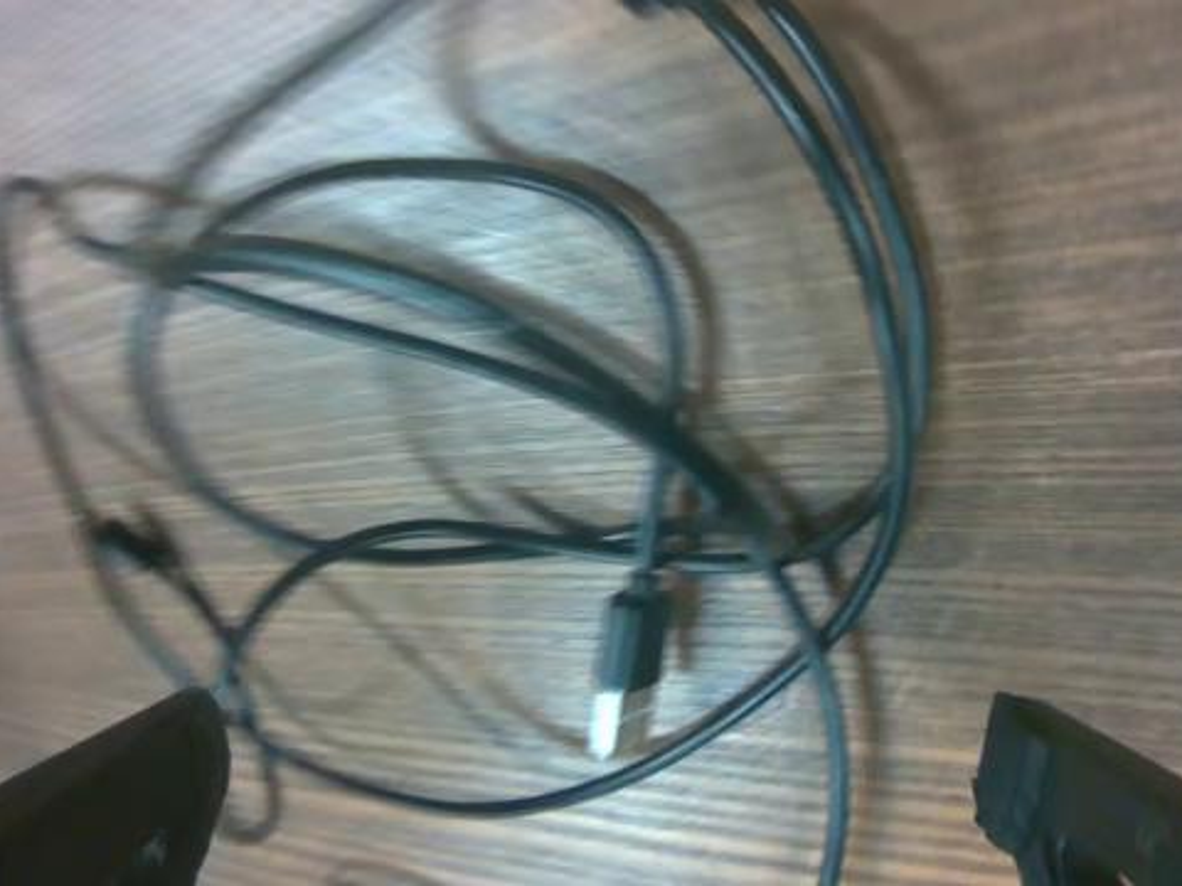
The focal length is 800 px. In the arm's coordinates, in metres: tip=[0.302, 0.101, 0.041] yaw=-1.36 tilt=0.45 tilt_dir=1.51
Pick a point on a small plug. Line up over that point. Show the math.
Small plug: pixel (636, 606)
Going straight down, the gripper lands at: (736, 564)
Error right in the image: about -0.015 m
Error up in the image: about -0.007 m
Image right, in the arm's axes = (cos(yaw), sin(yaw)) = (cos(-1.36), sin(-1.36)) = (0.209, -0.978)
Image up, in the arm's axes = (-sin(yaw), cos(yaw)) = (0.978, 0.209)
Move = error right * image right + error up * image up = -0.015 * (0.209, -0.978) + (-0.007) * (0.978, 0.209) = (-0.010, 0.013) m
Target = tip + move = (0.302, 0.101) + (-0.010, 0.013) = (0.292, 0.114) m
Length of the move = sqrt((-0.010)^2 + 0.013^2) = 0.016 m
Already lined up (within 0.02 m)? 0.016 < 0.02, so yes
